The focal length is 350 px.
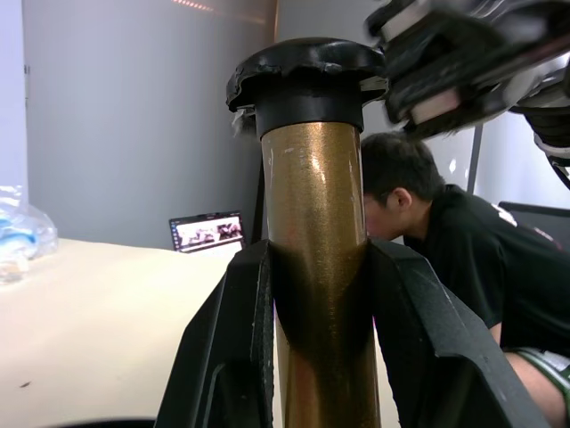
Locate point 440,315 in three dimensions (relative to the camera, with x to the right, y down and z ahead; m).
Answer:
(0.028, 0.018, 0.061)

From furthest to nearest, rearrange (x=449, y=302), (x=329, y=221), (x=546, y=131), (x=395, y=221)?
(x=395, y=221) > (x=546, y=131) > (x=329, y=221) > (x=449, y=302)

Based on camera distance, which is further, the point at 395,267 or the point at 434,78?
the point at 434,78

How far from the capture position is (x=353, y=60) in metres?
0.08

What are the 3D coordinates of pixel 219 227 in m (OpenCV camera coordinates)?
(-0.203, 0.046, 1.124)

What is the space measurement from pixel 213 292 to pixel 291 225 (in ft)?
0.09

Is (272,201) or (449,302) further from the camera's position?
(272,201)

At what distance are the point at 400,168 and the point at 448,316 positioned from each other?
0.78 meters

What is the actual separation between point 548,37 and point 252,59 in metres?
0.10

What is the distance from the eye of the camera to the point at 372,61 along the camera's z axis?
0.08 meters

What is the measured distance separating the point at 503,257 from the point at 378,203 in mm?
277

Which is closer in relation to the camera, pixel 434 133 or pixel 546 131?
pixel 434 133

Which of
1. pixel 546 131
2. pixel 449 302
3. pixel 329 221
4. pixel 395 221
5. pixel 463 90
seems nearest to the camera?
pixel 449 302

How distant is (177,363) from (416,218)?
33.08 inches

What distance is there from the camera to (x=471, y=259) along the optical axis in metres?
0.73

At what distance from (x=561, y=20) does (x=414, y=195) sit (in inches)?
28.85

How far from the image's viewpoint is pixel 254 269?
0.08 meters

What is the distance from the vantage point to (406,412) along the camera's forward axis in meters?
0.07

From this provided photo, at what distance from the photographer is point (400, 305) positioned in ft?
0.22

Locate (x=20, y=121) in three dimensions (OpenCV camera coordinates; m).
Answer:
(-0.618, -0.216, 0.813)

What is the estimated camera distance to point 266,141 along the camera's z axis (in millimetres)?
92

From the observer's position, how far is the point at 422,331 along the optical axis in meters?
0.06

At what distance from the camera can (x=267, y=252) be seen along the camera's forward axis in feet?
0.29
